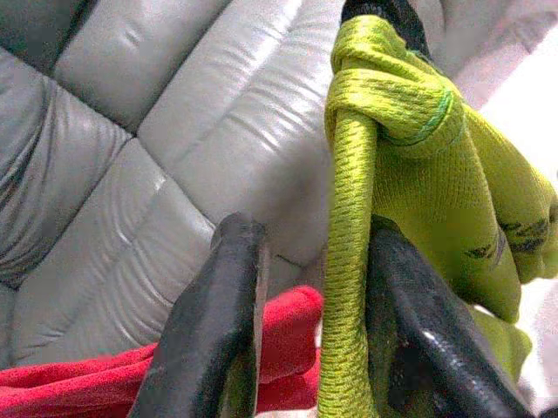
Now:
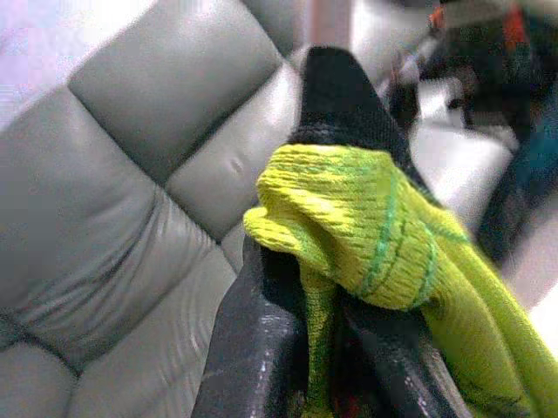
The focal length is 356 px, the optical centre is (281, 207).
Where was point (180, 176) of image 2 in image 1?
[69, 60]
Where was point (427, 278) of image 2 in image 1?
moved
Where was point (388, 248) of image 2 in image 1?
moved
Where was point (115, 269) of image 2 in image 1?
[19, 176]
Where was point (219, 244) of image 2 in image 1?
[134, 133]
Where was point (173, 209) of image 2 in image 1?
[71, 100]
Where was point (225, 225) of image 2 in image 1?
[137, 111]
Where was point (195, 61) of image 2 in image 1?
out of view
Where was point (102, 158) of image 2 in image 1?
out of view
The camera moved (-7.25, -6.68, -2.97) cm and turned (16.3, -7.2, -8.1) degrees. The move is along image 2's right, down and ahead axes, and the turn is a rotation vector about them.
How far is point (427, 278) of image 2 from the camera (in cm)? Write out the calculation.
Match in image 1: it moved, so can't triangulate
Depth by eye ≈ 5.8 cm
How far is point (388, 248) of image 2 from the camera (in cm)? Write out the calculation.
Match in image 1: it moved, so can't triangulate
Depth by eye ≈ 5.7 cm
